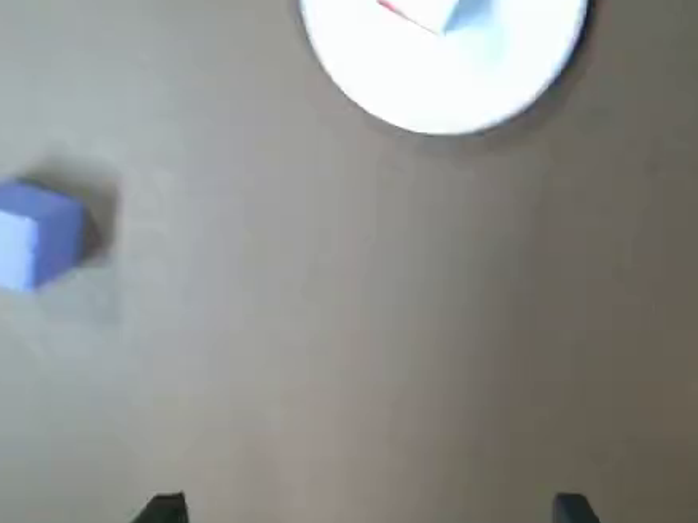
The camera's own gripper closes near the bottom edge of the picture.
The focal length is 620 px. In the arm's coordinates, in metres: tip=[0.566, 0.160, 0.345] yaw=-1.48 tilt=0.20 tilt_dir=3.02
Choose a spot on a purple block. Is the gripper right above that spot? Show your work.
Purple block: at (15, 236)
Spot straight below the gripper: (418, 217)
Error right in the image ≈ -0.280 m
Error up in the image ≈ -0.001 m
Image right, in the arm's axes = (cos(yaw), sin(yaw)) = (cos(-1.48), sin(-1.48)) = (0.091, -0.996)
Image up, in the arm's axes = (-sin(yaw), cos(yaw)) = (0.996, 0.091)
Move = error right * image right + error up * image up = -0.280 * (0.091, -0.996) + (-0.001) * (0.996, 0.091) = (-0.026, 0.279) m
Goal = tip + move = (0.566, 0.160) + (-0.026, 0.279) = (0.540, 0.439) m
Distance to move = sqrt((-0.026)^2 + 0.279^2) = 0.280 m
Lined up (within 0.02 m)? 0.280 >= 0.02, so no
